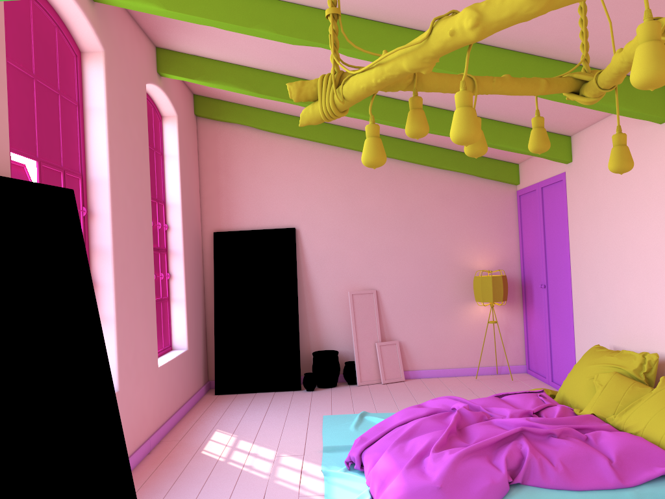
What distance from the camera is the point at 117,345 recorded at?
188 inches

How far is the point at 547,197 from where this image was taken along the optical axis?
7.11 metres

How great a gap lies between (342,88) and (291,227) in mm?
5865

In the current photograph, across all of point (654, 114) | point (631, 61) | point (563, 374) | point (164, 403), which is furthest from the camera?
point (563, 374)

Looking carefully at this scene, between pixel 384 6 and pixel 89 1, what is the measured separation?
2314mm

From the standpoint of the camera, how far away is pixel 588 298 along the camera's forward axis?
6.06 metres

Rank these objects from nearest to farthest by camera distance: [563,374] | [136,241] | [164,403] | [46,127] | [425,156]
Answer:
[46,127]
[136,241]
[164,403]
[563,374]
[425,156]

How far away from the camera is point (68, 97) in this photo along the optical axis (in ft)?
14.9

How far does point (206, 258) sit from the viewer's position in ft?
26.7

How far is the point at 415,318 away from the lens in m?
8.13

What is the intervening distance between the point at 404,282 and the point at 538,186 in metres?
2.19

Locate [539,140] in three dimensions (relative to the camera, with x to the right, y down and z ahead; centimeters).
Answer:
(97, -55, 271)

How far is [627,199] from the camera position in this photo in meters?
5.18

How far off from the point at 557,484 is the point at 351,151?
5540mm

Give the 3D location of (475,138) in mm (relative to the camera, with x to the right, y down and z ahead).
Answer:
(458, -378, 1843)

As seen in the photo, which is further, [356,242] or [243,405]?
[356,242]

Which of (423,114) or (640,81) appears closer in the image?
(640,81)

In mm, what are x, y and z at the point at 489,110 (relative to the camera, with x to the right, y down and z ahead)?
(1642, -1522, 6006)

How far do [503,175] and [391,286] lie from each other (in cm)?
219

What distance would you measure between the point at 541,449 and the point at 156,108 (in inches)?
219

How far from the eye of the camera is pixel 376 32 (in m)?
4.47

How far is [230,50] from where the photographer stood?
5.89 m

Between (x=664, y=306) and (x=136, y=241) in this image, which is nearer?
(x=664, y=306)
